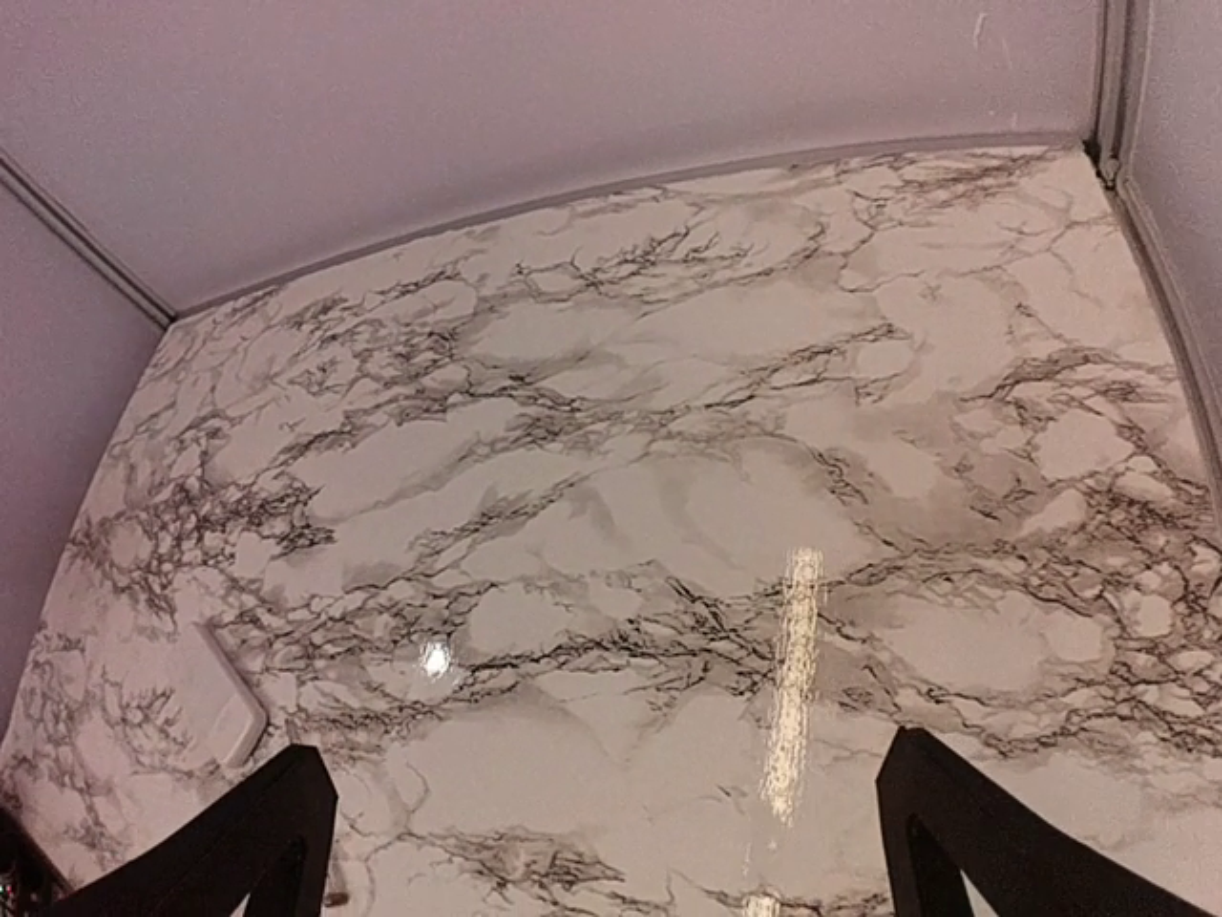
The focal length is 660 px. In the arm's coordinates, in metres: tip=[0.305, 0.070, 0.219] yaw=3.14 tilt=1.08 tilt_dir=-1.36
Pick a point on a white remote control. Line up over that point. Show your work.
White remote control: at (226, 721)
Where the gripper would land: (774, 805)
Gap right in the image ≈ -0.362 m
Gap up in the image ≈ 0.047 m
Image right, in the arm's axes = (cos(yaw), sin(yaw)) = (cos(3.14), sin(3.14)) = (-1.000, 0.002)
Image up, in the arm's axes = (-sin(yaw), cos(yaw)) = (-0.002, -1.000)
Move = gap right · image right + gap up · image up = -0.362 · (-1.000, 0.002) + 0.047 · (-0.002, -1.000) = (0.362, -0.048) m
Goal = tip + move = (0.305, 0.070) + (0.362, -0.048) = (0.667, 0.022) m
Distance to move = √(0.362² + (-0.048)²) = 0.365 m
Lined up before the move (within 0.02 m)? 0.365 ≥ 0.02, so no
